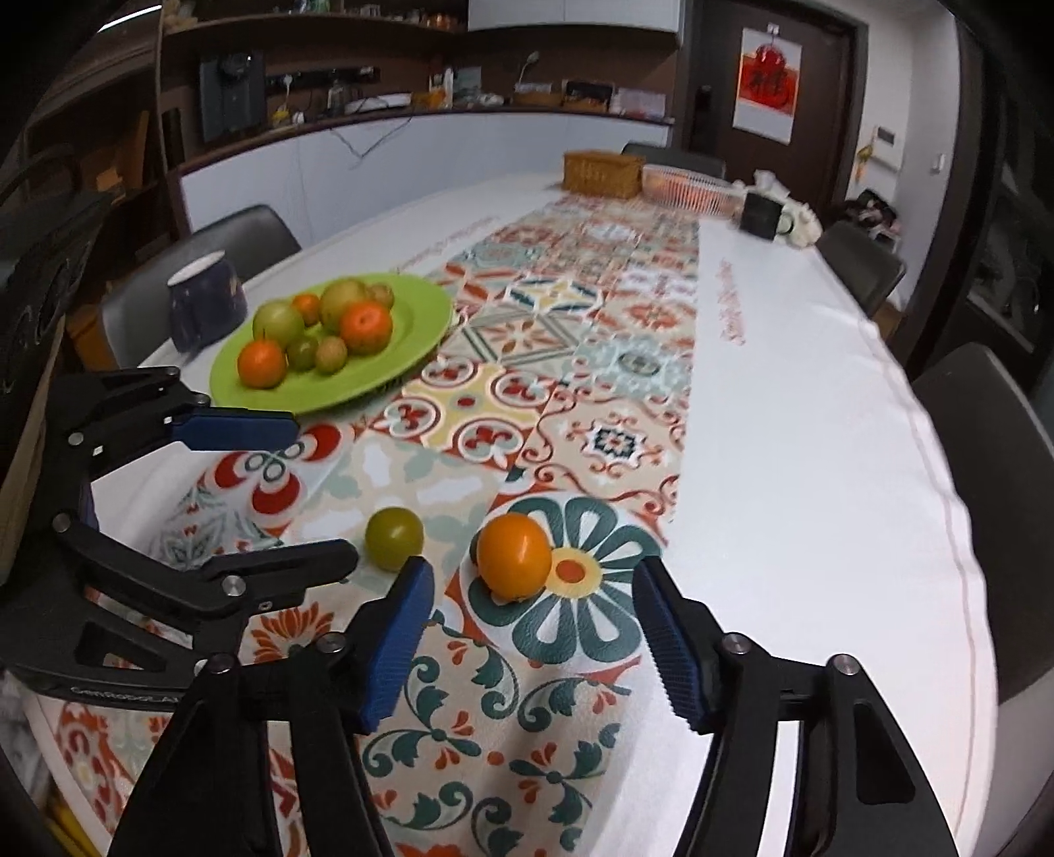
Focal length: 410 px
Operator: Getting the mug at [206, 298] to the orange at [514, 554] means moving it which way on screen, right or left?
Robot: right
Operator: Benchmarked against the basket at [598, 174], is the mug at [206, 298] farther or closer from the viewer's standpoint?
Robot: closer
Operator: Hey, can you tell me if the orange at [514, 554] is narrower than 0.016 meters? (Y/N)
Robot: N
